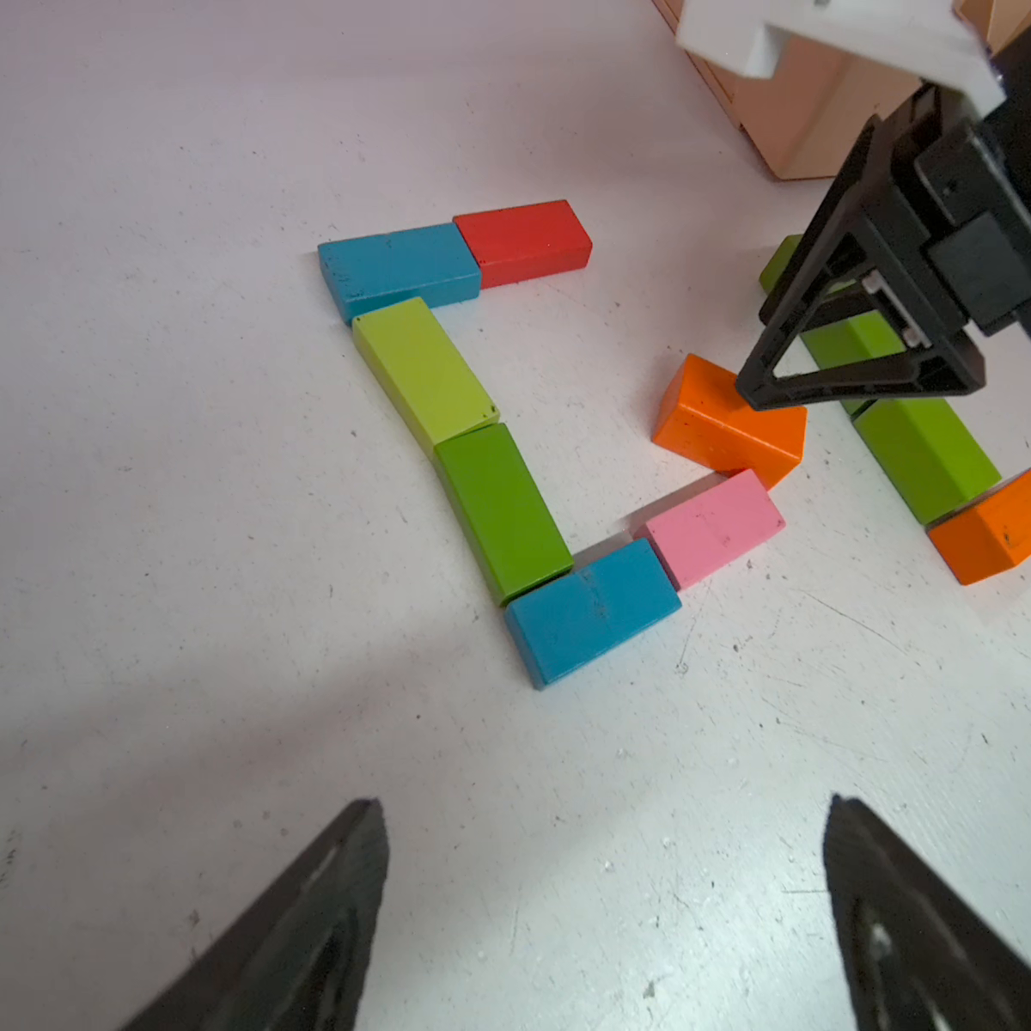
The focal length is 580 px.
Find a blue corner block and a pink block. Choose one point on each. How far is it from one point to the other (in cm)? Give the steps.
Blue corner block: at (612, 599), depth ≈ 20.8 cm
Pink block: at (727, 521), depth ≈ 23.7 cm
Offset across the image ≈ 5.4 cm
Depth offset = 23.7 - 20.8 = 2.9 cm
Distance = sqrt(offset across the image^2 + depth offset^2) = sqrt(5.4^2 + 2.9^2) = 6.1 cm
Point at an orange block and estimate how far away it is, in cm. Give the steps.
Pixel: (710, 423)
Edge pixels: (666, 395), (802, 457)
Apparent size = sqrt((802 - 666)^2 + (457 - 395)^2) = 149 px
Real size ≈ 6.3 cm
Depth = focal length * real size / apparent size = 580 * 6.3 / 149 = 24.5 cm
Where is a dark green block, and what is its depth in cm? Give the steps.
Pixel: (521, 549)
Edge pixels: (462, 435), (537, 585)
Apparent size = sqrt((537 - 462)^2 + (585 - 435)^2) = 168 px
Real size ≈ 6.0 cm
Depth = focal length * real size / apparent size = 580 * 6.0 / 168 = 20.7 cm
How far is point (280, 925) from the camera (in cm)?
6.7
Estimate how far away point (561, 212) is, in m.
0.28
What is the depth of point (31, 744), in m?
0.16
